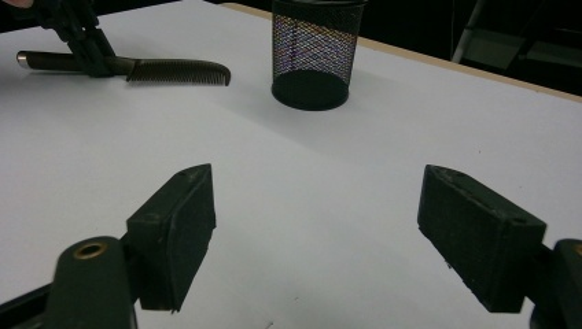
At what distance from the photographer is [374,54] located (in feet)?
1.353

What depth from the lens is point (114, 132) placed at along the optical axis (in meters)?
0.253

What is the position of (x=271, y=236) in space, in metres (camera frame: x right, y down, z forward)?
(-0.012, 0.044, 0.182)

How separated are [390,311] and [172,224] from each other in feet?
0.429

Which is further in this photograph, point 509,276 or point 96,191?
point 96,191

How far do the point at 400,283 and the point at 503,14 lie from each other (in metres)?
1.683

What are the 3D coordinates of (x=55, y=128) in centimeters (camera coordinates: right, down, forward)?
(-20.1, -3.1, 25.3)

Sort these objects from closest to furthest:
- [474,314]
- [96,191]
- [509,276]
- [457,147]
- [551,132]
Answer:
[509,276]
[474,314]
[96,191]
[457,147]
[551,132]

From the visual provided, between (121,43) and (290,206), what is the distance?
357 millimetres

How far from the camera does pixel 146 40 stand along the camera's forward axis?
41.2 centimetres

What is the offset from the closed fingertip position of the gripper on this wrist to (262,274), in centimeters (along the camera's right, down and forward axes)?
(-2.4, 5.4, 5.1)

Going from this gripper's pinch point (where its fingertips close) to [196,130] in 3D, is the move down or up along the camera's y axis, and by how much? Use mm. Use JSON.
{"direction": "up", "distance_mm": 35}

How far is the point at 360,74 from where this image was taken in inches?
14.18

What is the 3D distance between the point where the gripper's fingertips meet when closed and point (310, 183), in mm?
106

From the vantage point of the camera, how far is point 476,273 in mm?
73

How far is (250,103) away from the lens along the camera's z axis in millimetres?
299

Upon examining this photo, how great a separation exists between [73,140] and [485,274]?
28.6cm

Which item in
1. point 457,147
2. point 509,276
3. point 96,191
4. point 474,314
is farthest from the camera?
point 457,147

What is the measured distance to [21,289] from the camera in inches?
5.82

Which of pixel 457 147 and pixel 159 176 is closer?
pixel 159 176

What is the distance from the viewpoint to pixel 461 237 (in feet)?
0.254

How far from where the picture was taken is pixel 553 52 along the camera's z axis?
1251 millimetres

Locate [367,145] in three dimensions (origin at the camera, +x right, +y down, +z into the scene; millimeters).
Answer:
(66, -15, 255)

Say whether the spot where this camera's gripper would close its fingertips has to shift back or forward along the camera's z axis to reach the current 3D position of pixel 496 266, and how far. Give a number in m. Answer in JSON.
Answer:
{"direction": "back", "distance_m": 0.045}

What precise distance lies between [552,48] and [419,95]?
1392mm

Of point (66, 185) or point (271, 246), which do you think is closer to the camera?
point (271, 246)

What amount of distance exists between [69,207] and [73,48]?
0.194m
